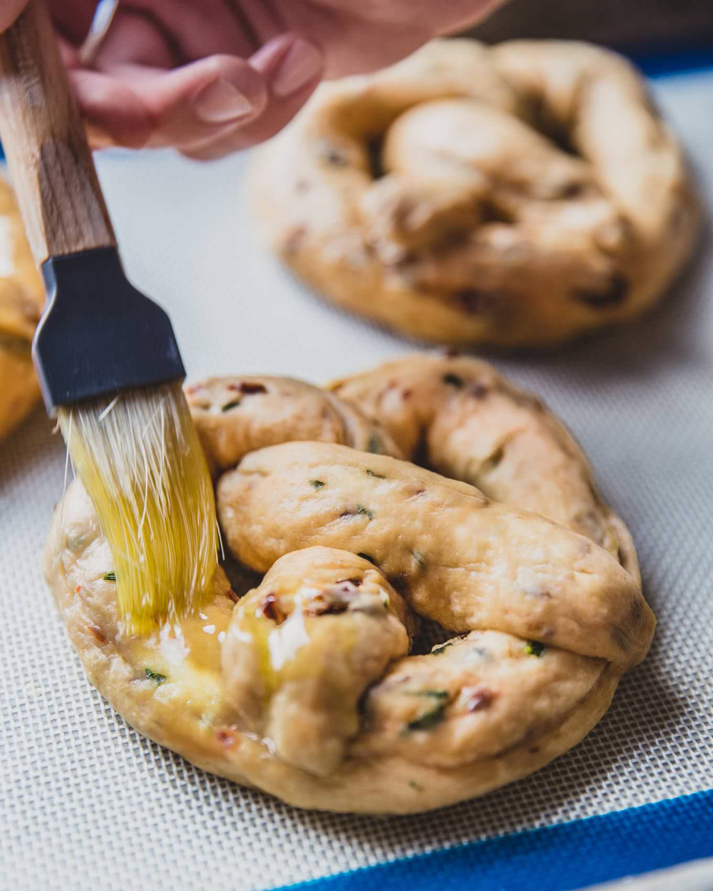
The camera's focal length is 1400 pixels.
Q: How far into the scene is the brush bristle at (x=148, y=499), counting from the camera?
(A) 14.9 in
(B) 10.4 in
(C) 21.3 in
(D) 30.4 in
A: (B) 10.4 in
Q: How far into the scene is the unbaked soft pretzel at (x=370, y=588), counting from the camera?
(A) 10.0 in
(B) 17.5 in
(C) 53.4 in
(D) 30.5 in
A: (A) 10.0 in
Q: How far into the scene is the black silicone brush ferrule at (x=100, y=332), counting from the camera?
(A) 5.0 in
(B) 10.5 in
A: (B) 10.5 in
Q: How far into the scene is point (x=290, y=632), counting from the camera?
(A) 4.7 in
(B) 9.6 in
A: (B) 9.6 in
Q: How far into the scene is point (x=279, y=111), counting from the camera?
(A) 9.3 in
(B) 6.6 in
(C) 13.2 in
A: (C) 13.2 in
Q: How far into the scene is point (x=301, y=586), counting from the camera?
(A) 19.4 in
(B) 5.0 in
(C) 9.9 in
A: (C) 9.9 in
